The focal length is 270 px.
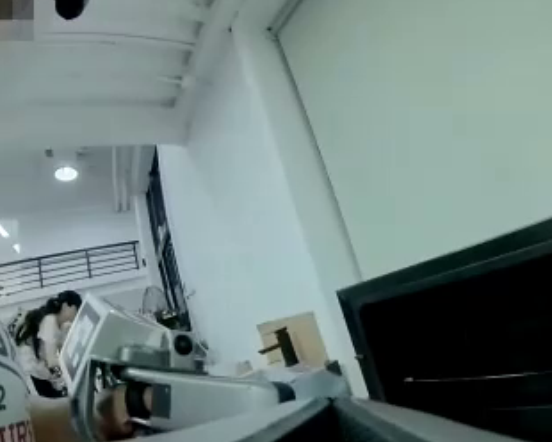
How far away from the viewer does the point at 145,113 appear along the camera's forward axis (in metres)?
2.148

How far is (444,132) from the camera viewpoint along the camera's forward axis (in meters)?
0.732

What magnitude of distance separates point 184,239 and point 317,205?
1775 millimetres

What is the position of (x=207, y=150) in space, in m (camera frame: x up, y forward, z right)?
(0.479, 1.875, -0.471)

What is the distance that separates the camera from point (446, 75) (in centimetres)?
70.8

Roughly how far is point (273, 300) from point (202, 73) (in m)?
1.604

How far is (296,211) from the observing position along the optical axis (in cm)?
107.1

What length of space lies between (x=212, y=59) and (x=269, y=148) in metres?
1.020

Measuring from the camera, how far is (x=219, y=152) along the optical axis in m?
1.684

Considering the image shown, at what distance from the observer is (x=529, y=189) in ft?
1.716

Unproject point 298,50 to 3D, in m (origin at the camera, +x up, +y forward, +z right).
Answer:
(0.886, 1.320, 0.082)

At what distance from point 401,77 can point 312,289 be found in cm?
85.3

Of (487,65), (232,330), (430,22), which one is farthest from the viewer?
(232,330)

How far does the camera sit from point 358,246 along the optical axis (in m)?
1.056

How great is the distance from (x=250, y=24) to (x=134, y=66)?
900mm

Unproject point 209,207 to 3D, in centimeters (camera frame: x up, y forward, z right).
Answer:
(9.4, 189.8, -45.9)

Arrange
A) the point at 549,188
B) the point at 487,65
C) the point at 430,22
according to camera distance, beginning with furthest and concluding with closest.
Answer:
the point at 430,22, the point at 487,65, the point at 549,188

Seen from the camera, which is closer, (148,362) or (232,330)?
(148,362)

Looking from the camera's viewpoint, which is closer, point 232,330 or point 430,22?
point 430,22

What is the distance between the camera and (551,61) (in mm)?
440

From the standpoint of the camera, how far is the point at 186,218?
95.12 inches

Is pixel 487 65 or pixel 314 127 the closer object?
pixel 487 65

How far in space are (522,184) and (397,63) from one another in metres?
0.608
